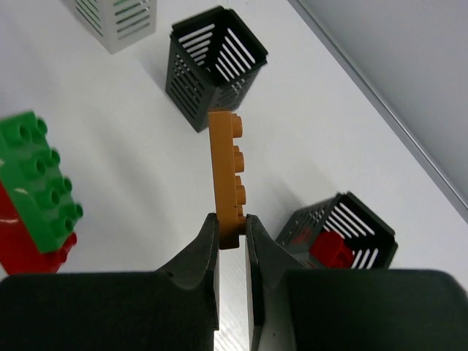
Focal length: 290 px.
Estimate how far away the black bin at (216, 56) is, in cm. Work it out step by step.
Physical size ≈ 12.7 cm
Opposite edges: (168, 93), (251, 31)
Size in the image = √((251 − 168)² + (93 − 31)²) = 104 px
Distance = focal length × physical size / size in the image = 290 × 12.7 / 104 = 35.4 cm
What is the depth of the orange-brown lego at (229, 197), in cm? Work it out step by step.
Physical size ≈ 6.1 cm
Opposite edges: (224, 111), (233, 248)
Size in the image = √((233 − 224)² + (248 − 111)²) = 137 px
Distance = focal length × physical size / size in the image = 290 × 6.1 / 137 = 12.9 cm
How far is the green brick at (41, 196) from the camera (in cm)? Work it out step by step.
Physical size ≈ 6.3 cm
Opposite edges: (7, 118), (63, 244)
Size in the image = √((63 − 7)² + (244 − 118)²) = 138 px
Distance = focal length × physical size / size in the image = 290 × 6.3 / 138 = 13.2 cm
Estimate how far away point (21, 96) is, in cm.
32.4
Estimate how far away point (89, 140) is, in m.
0.33
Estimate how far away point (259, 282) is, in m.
0.07
